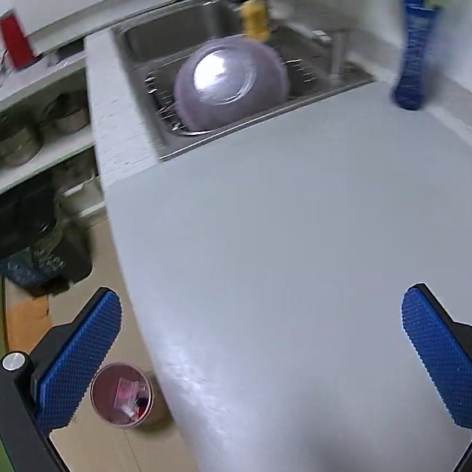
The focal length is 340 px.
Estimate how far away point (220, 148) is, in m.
0.48
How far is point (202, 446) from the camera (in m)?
0.23
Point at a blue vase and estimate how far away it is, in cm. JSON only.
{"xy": [419, 18], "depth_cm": 38.4}
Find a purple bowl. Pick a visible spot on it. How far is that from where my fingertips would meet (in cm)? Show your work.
Where the fingertips would meet: at (261, 288), depth ~ 12.9 cm
Purple bowl: at (232, 78), depth ~ 53.1 cm
Forward = object depth - fingertip depth = 53.1 - 12.9 = 40.2 cm
Right of the fingertips ~ -4.3 cm
Down from the fingertips ~ -22.7 cm
Straight-line distance = sqrt(forward**2 + right**2 + down**2) = sqrt(40.2**2 + (-4.3)**2 + (-22.7)**2) = 46.4 cm
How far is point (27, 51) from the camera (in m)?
0.97
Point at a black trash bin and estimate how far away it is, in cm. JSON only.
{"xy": [25, 239], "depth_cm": 100.2}
